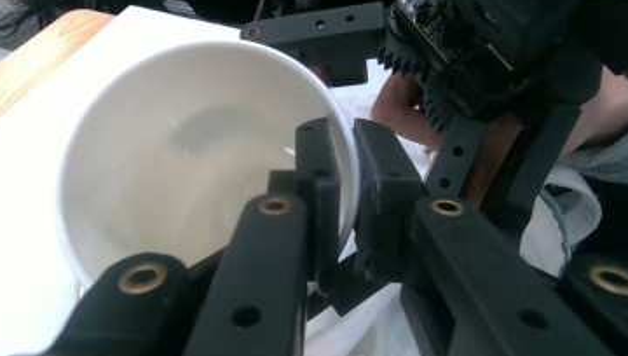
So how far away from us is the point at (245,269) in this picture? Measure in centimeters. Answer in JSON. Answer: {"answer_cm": 6.2}
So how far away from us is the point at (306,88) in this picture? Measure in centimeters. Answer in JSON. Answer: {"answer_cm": 11.6}
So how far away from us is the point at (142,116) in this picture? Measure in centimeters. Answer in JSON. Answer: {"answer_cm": 12.7}
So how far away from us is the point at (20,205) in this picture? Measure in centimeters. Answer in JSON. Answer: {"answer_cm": 32.0}
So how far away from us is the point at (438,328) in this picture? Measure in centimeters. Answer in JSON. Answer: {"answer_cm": 7.5}
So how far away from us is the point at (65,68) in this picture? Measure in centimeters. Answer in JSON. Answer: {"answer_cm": 42.8}
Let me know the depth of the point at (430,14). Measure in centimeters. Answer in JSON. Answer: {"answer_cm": 11.2}
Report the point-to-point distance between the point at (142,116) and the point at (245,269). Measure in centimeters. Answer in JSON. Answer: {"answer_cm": 8.7}
